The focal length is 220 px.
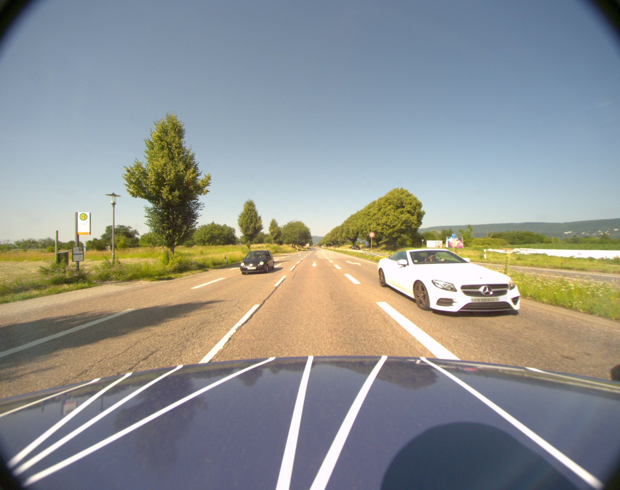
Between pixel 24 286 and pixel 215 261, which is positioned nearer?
pixel 24 286

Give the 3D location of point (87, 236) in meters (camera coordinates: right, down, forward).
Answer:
(-10.07, -0.51, 9.80)

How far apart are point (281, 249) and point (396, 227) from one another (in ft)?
99.5

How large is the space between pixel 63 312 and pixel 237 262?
2146cm

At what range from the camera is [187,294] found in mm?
8411

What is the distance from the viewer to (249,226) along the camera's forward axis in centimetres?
3568

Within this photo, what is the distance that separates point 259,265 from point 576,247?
212ft

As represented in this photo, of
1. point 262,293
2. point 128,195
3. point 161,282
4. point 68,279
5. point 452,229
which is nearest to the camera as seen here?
point 262,293

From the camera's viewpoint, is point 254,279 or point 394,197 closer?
point 254,279

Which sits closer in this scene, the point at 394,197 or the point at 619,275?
the point at 619,275

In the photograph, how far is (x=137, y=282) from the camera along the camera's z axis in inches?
458

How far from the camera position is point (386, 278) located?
7.30m

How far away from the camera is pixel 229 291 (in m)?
8.66

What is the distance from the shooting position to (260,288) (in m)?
8.90

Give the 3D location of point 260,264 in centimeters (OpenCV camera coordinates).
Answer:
(-299, 101, 1292)

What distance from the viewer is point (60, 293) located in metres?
8.57

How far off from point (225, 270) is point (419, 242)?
61.9 meters

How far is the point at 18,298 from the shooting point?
7.62 metres

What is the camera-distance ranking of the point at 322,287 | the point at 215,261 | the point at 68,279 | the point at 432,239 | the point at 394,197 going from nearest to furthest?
the point at 322,287 → the point at 68,279 → the point at 215,261 → the point at 394,197 → the point at 432,239

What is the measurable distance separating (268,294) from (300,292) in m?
1.13

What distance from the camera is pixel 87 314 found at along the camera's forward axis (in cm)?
608

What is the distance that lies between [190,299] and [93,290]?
5.78 metres

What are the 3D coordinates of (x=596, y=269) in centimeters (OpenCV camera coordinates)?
(1811, 142, 1382)
